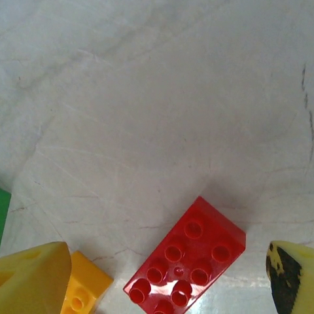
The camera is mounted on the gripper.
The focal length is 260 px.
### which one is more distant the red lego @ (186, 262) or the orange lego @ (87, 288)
The orange lego

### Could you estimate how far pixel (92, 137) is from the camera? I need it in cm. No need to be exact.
16 centimetres

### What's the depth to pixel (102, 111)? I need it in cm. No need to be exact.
15 centimetres

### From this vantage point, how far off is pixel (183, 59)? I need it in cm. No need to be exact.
14 centimetres

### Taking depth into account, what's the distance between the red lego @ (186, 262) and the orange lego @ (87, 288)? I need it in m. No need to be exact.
0.06 metres

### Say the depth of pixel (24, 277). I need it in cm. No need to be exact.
7 centimetres

